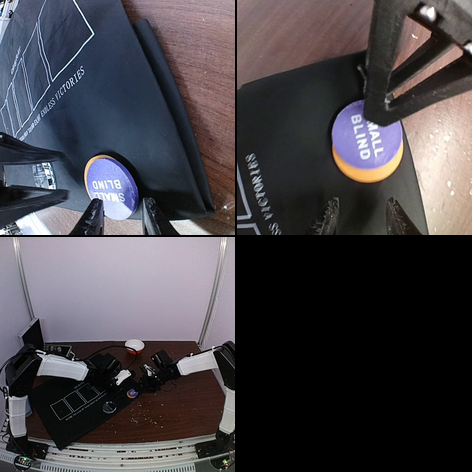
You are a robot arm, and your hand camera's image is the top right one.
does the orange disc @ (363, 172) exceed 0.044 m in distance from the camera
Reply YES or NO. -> YES
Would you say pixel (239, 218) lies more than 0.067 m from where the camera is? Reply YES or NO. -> YES
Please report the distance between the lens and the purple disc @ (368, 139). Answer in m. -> 0.106 m
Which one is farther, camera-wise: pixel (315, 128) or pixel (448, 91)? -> pixel (315, 128)
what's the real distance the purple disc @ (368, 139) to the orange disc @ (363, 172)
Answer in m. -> 0.022 m
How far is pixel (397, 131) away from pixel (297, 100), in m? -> 0.075 m
